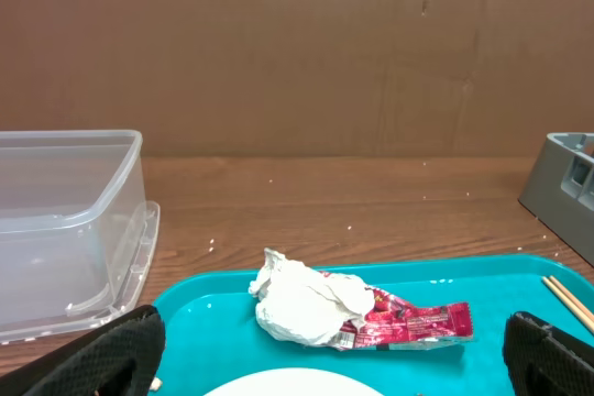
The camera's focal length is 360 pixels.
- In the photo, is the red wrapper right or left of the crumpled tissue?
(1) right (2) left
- (1) right
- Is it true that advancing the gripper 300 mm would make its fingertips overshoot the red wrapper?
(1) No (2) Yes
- (2) Yes
